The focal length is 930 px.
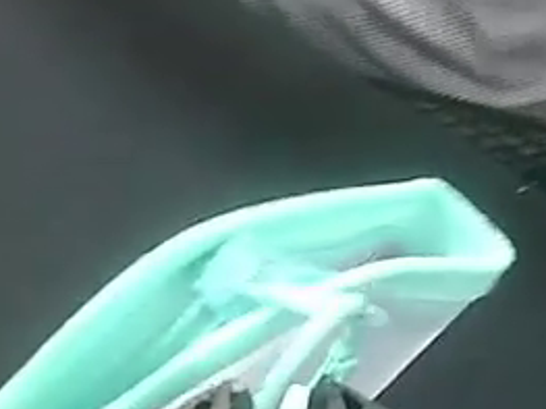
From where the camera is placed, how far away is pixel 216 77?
49.4 centimetres

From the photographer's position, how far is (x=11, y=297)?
389 millimetres

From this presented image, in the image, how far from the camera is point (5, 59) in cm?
48.3

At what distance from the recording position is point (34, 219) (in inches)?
16.46

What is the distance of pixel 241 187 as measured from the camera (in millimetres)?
445

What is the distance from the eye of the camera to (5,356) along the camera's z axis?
0.372m

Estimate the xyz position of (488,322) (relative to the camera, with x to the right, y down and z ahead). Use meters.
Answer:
(0.096, 0.052, 0.407)

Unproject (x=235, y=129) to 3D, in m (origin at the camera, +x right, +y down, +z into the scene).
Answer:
(-0.018, -0.036, 0.471)

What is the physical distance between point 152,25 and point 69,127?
3.44 inches

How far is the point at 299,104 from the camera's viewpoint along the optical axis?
0.489 m

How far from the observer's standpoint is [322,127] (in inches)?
18.87

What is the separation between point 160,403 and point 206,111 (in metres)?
0.330

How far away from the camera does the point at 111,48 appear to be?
0.499 metres

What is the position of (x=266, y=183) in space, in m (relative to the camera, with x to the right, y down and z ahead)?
(-0.003, -0.010, 0.449)
